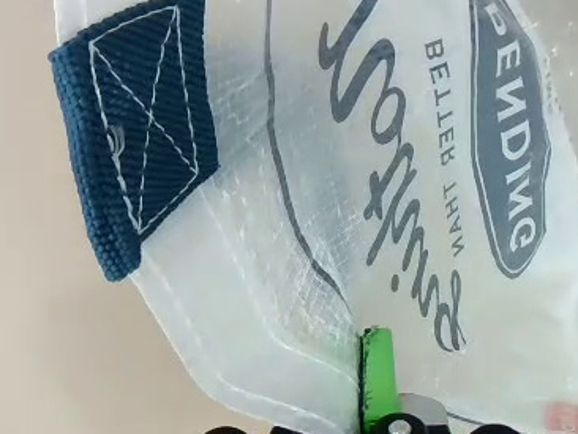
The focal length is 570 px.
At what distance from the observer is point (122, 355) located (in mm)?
384

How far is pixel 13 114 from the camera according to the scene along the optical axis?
1.084 ft

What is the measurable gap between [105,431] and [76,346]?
0.078 metres

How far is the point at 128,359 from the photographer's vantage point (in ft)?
1.262

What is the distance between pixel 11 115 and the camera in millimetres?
331

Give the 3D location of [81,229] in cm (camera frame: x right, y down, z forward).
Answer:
(-13.5, 0.7, 35.4)

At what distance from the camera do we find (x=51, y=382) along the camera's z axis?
39.6cm

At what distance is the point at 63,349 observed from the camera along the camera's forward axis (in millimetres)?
385

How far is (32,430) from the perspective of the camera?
1.358 ft

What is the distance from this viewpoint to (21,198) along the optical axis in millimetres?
348

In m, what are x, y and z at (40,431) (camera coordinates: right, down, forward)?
(-0.208, 0.168, 0.414)

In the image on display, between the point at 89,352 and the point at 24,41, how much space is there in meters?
0.213

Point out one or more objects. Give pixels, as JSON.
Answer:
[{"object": "navy handle", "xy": [138, 130]}]
